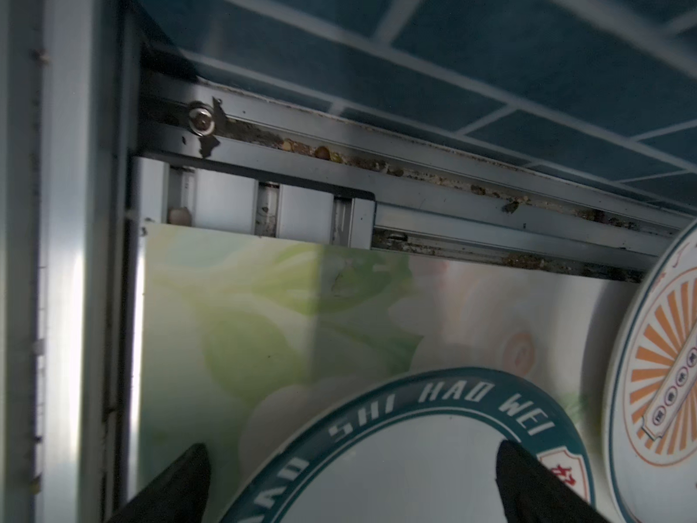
**Check whether the distance from the camera to the point at (682, 344) exceeds 7.7 centimeters. (yes/no)**
yes

**Check whether the distance from the camera to the point at (383, 297) exceeds 6 centimeters. (yes/no)**
yes

**Check whether the distance from the camera to the point at (274, 441) exceeds 4.7 centimeters. (yes/no)**
yes

**Check whether the distance from the camera to the point at (412, 24) exceeds 4 centimeters. (yes/no)**
yes

**Check whether the distance from the camera to the point at (336, 65) exceeds 20 centimeters. (yes/no)**
no

**Check whether the distance from the camera to the point at (695, 488) exceeds 9.6 centimeters. (yes/no)**
yes

**Depth of the point at (595, 358) from the viewer (cm)?**
15.2 centimeters

**Say how far the point at (595, 358) is from the point at (274, 441). (in cm)**
16.8 centimeters

